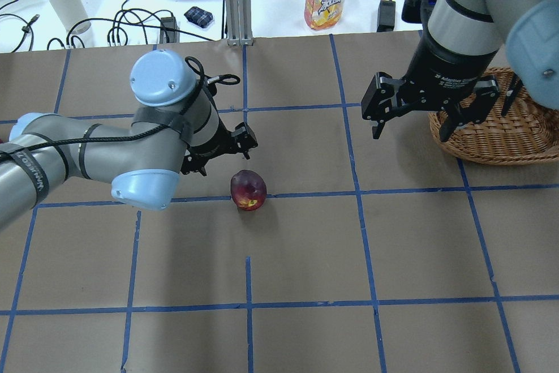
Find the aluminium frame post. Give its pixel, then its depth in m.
(239, 30), 1.025 m
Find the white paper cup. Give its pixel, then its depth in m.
(71, 12), 1.169 m
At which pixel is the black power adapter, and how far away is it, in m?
(386, 21), 1.137 m
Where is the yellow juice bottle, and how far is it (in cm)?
(319, 14), 113.9 cm
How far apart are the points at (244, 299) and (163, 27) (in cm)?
84.0
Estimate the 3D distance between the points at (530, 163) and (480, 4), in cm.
67.6
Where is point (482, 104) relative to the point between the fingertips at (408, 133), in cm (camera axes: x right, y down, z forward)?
5.3, -2.1, -8.2
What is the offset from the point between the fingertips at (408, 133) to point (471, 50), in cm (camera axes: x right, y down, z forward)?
-1.6, -5.0, -17.5
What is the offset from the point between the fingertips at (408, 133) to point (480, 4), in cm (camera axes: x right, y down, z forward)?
-3.2, -7.3, -21.5
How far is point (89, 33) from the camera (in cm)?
122.7
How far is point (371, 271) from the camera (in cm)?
80.0
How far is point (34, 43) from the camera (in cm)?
122.7
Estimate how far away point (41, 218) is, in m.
0.889
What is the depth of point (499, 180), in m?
0.865
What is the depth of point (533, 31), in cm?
25.5
